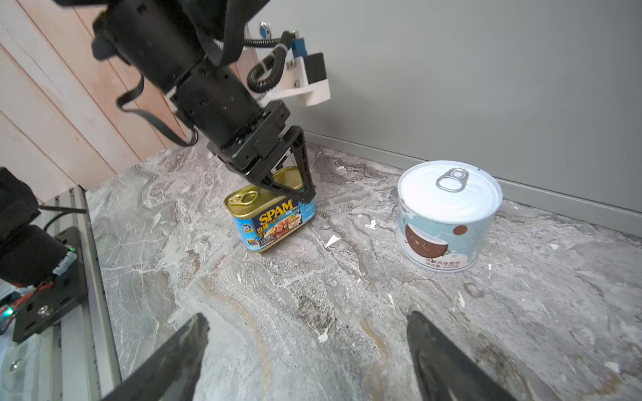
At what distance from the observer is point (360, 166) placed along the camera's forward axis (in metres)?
0.341

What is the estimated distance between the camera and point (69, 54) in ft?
1.566

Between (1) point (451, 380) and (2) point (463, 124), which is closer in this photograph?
(1) point (451, 380)

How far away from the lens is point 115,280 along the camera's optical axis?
29.1 centimetres

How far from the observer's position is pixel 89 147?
0.546 m

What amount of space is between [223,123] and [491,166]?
0.886 ft

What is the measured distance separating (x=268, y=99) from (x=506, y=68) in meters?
0.204

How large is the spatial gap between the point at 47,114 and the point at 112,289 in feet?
1.539

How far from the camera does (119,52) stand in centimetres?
15.7

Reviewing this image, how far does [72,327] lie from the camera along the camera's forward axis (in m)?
0.253

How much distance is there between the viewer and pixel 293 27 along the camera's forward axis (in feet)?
1.007

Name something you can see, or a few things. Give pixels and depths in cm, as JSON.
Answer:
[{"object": "blue label", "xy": [274, 222], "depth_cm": 24.2}, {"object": "white pull-tab lid", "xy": [448, 215], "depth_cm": 17.2}]

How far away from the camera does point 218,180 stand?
0.410 m

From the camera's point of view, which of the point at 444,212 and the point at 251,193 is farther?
the point at 251,193

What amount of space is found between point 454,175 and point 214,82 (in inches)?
8.53

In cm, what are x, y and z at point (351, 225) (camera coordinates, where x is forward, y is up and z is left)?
(26.5, -3.2, -5.4)

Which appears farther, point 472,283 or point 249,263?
point 249,263

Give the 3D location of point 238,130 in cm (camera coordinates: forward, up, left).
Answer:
(19.6, 5.4, 5.8)
